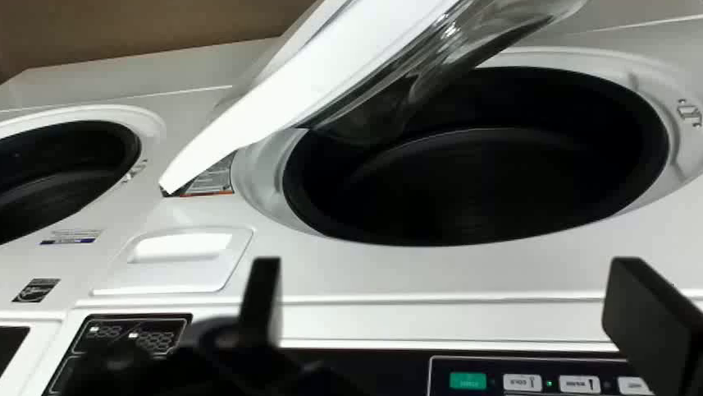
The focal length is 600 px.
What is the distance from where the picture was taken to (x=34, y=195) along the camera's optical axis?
40.24 inches

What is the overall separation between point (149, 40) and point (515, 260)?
1.10 m

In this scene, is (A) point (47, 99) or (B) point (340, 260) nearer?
(B) point (340, 260)

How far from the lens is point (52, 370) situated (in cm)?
46.0

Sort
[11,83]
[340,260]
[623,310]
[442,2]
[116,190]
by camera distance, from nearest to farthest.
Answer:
[623,310] → [442,2] → [340,260] → [116,190] → [11,83]

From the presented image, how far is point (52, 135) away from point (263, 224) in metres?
0.62

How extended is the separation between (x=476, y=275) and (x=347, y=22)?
0.710ft

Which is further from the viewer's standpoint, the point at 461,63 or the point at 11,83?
the point at 11,83

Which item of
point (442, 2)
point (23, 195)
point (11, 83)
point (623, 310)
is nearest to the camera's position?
point (623, 310)

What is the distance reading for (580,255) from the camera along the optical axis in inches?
18.71

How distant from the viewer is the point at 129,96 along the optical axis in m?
1.07

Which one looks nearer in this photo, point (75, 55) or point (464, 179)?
point (464, 179)

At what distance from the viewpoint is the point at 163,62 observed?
4.016ft

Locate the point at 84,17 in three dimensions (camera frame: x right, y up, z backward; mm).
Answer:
(-594, 401, -1328)

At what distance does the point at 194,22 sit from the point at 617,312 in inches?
49.91

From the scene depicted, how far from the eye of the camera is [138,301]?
0.52m

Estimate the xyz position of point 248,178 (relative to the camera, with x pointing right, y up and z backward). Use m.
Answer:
(-0.122, 0.023, -0.707)

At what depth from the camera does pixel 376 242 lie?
53.6 cm

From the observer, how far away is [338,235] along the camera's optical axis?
561 millimetres

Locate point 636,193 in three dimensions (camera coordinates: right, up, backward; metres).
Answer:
(0.248, 0.004, -0.535)

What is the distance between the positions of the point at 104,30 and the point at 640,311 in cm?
140.2

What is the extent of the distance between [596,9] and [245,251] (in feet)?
2.42

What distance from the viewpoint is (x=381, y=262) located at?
0.51 m
